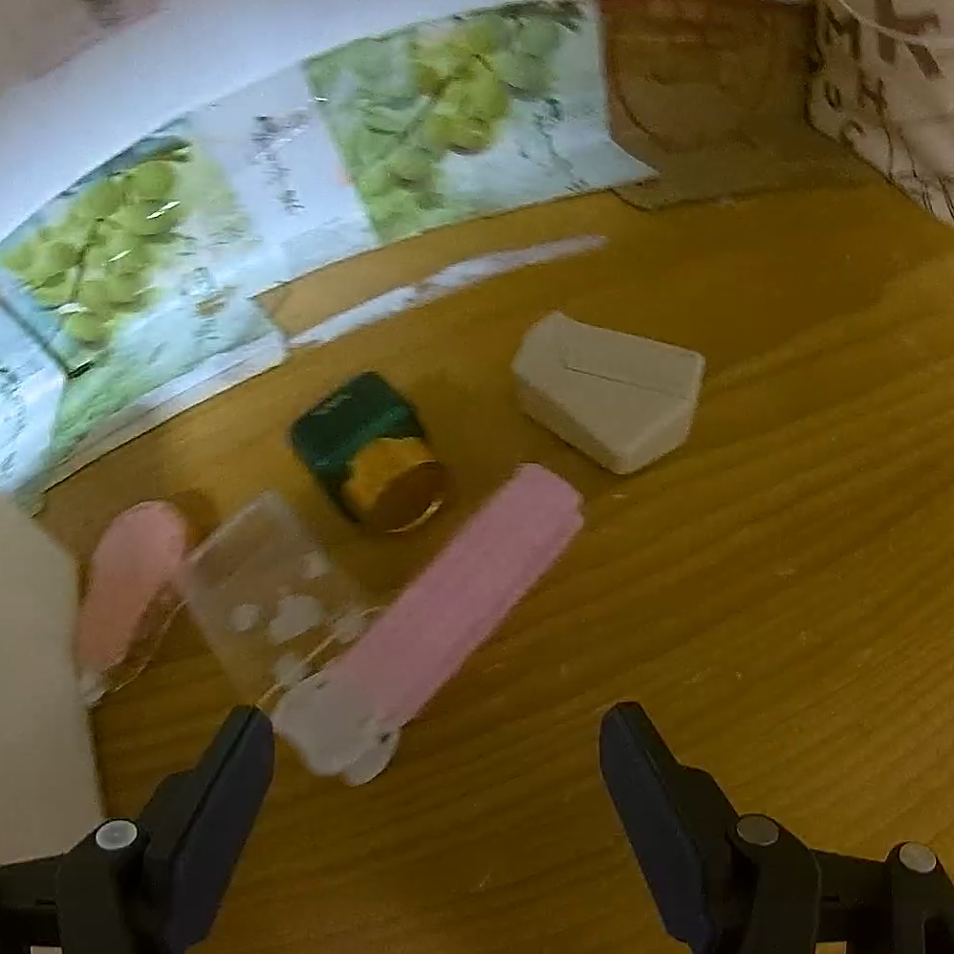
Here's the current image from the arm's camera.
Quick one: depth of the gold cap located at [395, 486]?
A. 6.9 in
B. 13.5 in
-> A. 6.9 in
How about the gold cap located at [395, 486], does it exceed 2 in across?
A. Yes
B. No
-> B. No
